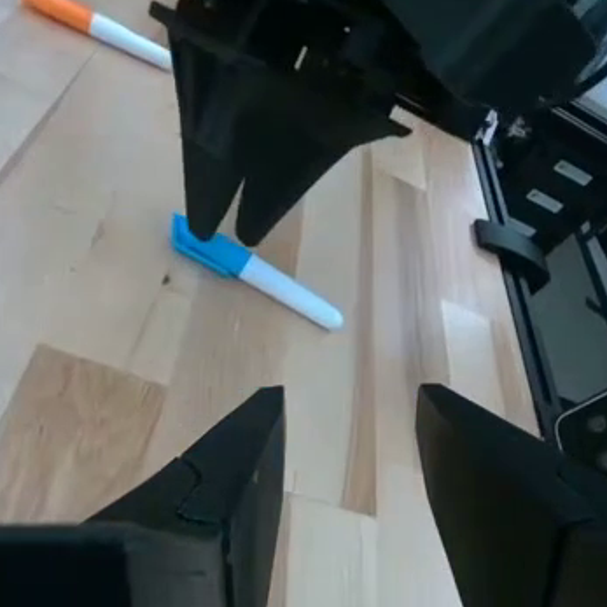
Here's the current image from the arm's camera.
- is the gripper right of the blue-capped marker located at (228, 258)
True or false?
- true
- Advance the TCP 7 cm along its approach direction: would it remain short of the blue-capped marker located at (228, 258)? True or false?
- true
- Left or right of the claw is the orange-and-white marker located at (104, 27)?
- Going by the photo, left.
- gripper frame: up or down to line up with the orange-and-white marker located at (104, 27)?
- Shift up.
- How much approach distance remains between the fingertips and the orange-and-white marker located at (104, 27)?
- 25.2 cm ahead.
